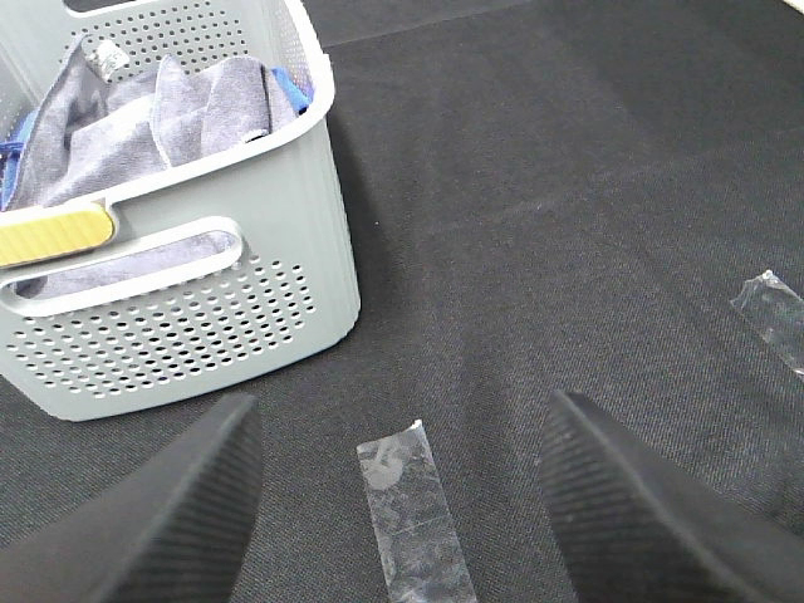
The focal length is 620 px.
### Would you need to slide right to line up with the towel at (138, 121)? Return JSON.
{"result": false}

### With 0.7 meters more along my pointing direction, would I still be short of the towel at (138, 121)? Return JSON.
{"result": false}

